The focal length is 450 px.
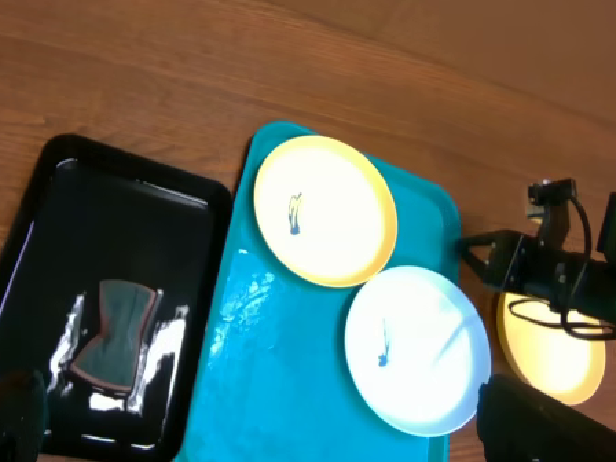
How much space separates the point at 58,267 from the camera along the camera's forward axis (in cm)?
39.3

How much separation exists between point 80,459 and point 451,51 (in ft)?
2.38

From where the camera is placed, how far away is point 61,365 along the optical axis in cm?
37.1

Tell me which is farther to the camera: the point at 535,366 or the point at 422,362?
the point at 535,366

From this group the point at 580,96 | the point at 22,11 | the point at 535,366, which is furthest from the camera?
the point at 580,96

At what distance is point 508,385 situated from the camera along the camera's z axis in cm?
8.9

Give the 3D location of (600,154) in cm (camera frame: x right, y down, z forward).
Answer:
(52.5, -13.8, 85.8)

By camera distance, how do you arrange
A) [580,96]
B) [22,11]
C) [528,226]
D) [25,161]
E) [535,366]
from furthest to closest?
[580,96], [528,226], [535,366], [22,11], [25,161]

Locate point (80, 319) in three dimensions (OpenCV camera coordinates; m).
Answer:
(-0.208, 0.081, 0.389)

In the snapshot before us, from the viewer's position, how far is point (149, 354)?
0.41 meters

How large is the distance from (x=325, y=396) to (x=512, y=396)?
41.6 centimetres

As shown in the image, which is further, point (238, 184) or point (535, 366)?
point (535, 366)

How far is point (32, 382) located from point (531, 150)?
821 millimetres

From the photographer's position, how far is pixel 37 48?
450mm

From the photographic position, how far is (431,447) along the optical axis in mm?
515

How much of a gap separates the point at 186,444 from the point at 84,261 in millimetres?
195

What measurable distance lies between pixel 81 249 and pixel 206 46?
11.81 inches

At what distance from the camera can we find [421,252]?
595mm

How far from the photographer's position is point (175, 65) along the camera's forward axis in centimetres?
52.0

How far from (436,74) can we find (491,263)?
356mm

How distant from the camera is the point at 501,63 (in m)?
0.75

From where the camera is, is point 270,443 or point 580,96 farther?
point 580,96

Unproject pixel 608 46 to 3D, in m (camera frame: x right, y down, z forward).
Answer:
(0.453, -0.281, 0.723)
